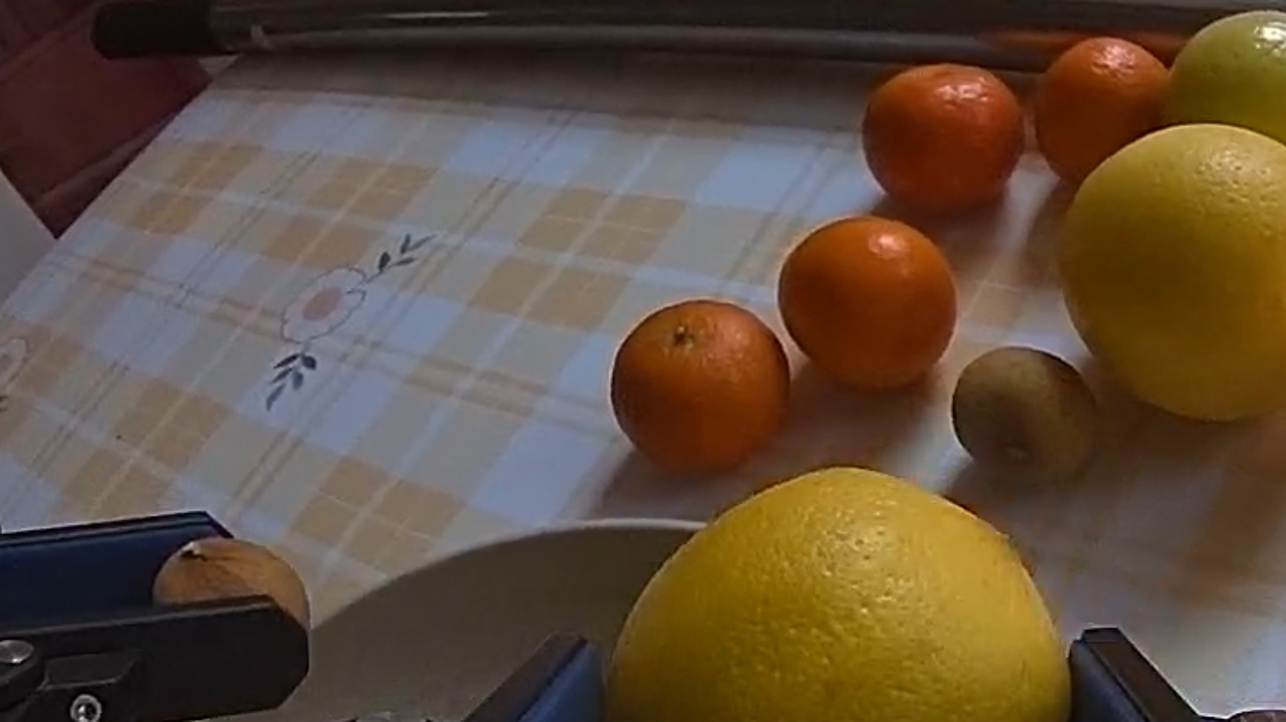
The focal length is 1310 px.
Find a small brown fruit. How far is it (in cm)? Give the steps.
Location: (1025, 407)
Endpoints: (953, 393), (1098, 429)
Size in the image = √((1098 - 953)² + (429 - 393)²) = 149 px
Physical size ≈ 2.9 cm
Depth = focal length × physical size / size in the image = 1310 × 2.9 / 149 = 25.5 cm
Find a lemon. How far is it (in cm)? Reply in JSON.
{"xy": [840, 682], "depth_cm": 12.3}
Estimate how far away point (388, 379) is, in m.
0.34
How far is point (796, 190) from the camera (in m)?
0.34
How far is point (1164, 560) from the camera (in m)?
0.23
